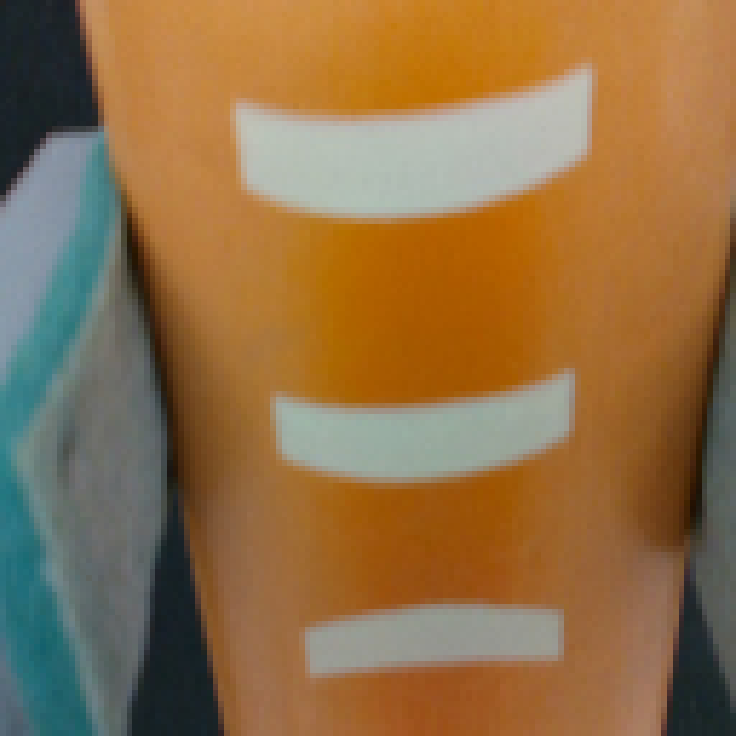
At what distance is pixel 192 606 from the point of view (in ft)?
0.709

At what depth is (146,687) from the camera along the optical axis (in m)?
0.228
